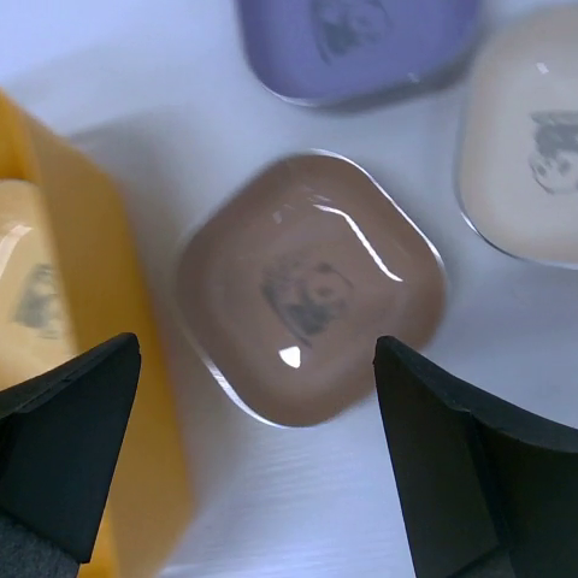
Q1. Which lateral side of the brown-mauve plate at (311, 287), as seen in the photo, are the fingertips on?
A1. left

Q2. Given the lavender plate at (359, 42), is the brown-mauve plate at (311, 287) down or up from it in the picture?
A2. down

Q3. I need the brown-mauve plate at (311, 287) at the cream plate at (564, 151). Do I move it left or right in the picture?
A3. right

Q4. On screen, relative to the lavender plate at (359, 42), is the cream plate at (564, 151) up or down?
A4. down

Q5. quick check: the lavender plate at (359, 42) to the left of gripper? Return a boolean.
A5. false

